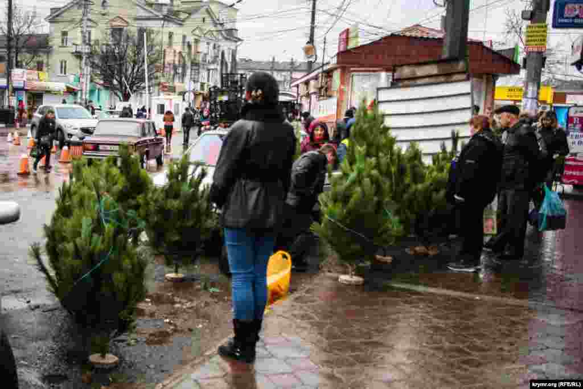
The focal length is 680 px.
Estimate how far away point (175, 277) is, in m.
7.426
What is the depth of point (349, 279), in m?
7.230
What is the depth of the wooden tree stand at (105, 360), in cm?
473.0
